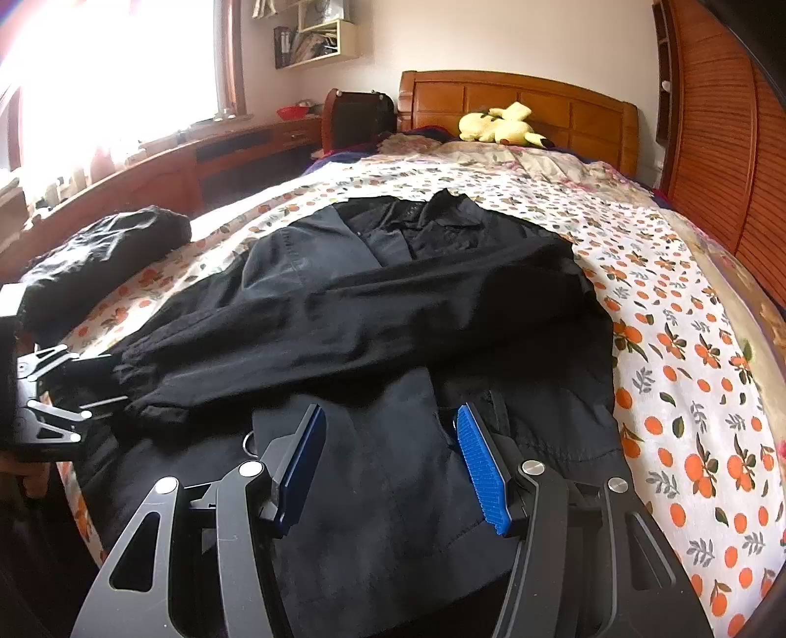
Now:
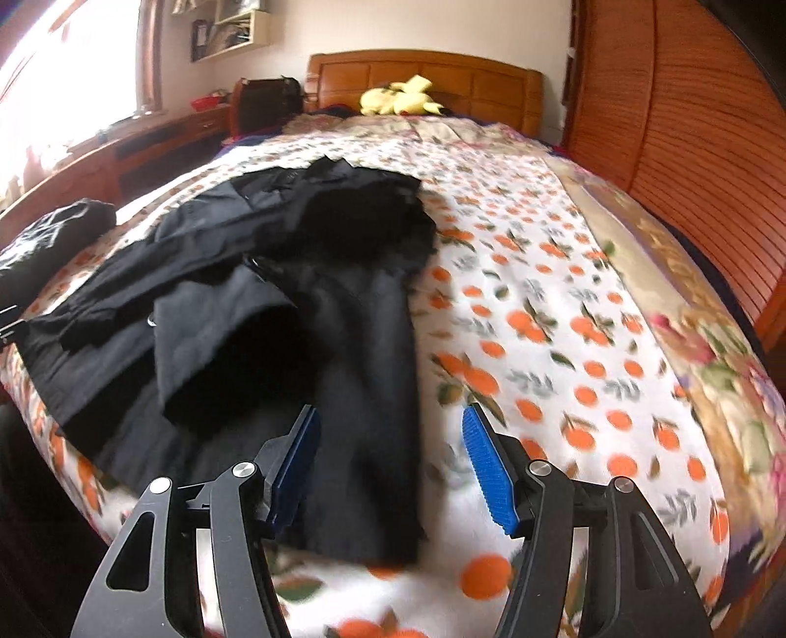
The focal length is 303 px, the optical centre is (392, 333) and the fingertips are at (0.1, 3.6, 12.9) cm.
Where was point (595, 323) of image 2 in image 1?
[743, 461]
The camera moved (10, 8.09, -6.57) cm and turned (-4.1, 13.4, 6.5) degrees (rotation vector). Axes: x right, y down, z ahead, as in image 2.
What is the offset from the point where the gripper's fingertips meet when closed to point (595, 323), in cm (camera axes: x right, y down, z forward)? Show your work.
Match in image 1: (743, 461)
Lens distortion: too large to triangulate
Estimated depth ≈ 24.5 cm
Right of the camera ≈ 19.5 cm
Down from the camera ≈ -1.0 cm
Offset = (right, down, depth) − fingertips = (19.5, -1.0, 24.5) − (0.1, 3.6, 12.9) = (19.4, -4.6, 11.6) cm
Between the fingers? no
